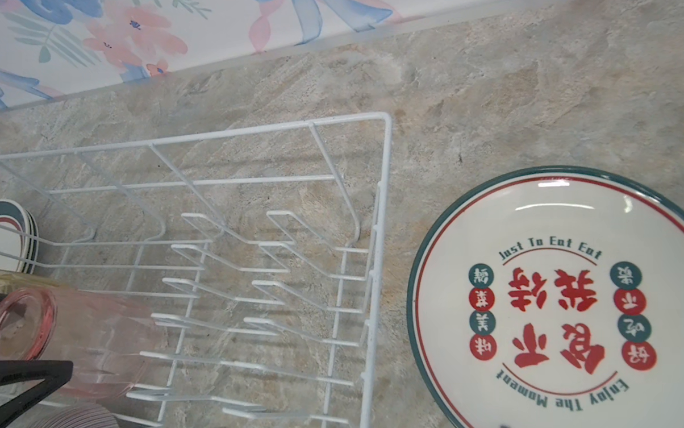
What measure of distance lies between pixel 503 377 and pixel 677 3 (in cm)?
34.4

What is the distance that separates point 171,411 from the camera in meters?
0.345

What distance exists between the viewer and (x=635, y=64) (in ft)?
1.056

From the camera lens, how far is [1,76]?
64.0cm

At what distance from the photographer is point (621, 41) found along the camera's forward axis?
1.097 ft

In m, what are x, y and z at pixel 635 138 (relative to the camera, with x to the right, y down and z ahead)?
(0.236, -0.056, 0.297)

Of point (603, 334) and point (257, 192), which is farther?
point (257, 192)

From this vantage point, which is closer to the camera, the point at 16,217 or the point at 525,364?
the point at 525,364

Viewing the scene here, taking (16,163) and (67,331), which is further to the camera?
(16,163)

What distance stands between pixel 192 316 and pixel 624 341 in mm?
358

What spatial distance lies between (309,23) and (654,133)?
1.248ft

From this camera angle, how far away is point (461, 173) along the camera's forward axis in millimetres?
339

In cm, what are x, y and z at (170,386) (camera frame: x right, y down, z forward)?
(-15.7, 15.0, 35.3)

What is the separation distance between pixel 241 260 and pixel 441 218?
0.661ft

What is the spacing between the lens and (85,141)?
55.5 cm

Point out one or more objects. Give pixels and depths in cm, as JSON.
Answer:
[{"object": "red-lettered plate", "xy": [576, 323], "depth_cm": 25.1}, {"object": "pink tumbler", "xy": [80, 341], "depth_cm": 29.9}]

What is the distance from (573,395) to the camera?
0.235m

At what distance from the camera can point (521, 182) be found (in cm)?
29.0
